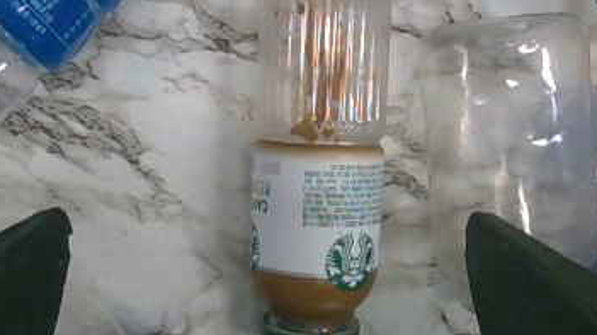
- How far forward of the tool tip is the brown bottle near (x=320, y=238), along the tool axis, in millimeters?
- 51 millimeters more.
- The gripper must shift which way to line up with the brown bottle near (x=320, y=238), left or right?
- From what I can see, right.
